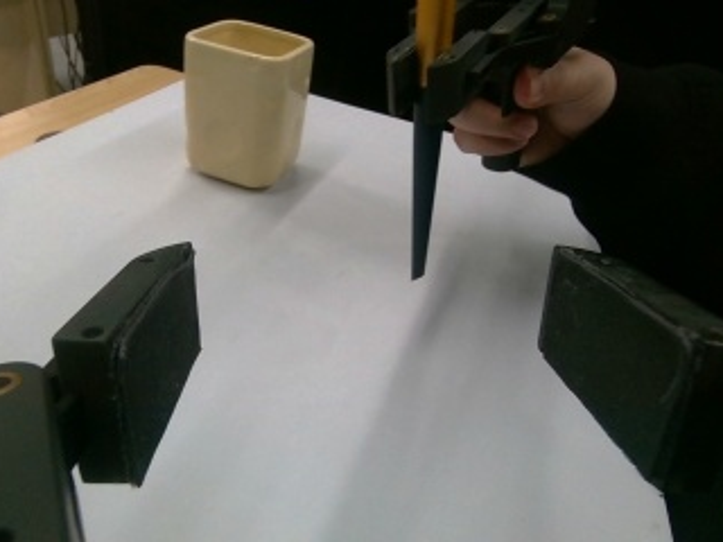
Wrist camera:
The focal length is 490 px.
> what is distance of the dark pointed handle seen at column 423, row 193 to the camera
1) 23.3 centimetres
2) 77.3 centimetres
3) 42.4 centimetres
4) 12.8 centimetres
1) 23.3 centimetres
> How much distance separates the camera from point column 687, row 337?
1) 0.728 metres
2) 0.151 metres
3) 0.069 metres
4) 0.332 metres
3) 0.069 metres
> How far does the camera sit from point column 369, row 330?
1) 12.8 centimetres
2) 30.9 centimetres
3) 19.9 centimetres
2) 30.9 centimetres
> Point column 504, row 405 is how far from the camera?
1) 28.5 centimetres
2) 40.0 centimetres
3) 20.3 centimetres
1) 28.5 centimetres
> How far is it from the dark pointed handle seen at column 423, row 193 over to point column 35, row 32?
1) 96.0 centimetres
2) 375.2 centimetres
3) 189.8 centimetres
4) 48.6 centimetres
3) 189.8 centimetres
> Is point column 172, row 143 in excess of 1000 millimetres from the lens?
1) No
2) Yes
1) No
